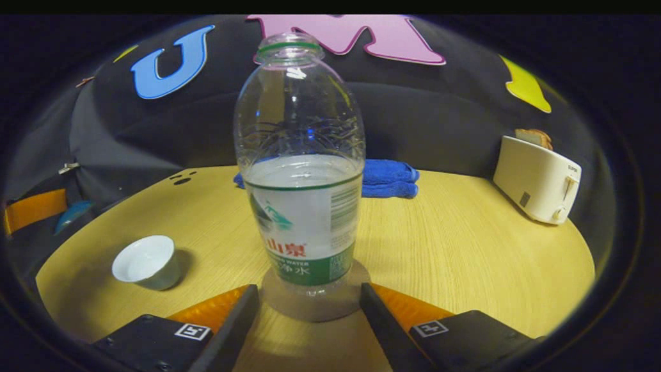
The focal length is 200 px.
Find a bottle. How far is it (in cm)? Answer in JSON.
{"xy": [298, 120], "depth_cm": 7.6}
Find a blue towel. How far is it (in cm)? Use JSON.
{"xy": [390, 176], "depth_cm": 31.0}
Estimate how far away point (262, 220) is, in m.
0.104
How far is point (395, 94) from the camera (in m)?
0.322
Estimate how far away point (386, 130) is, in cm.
38.5
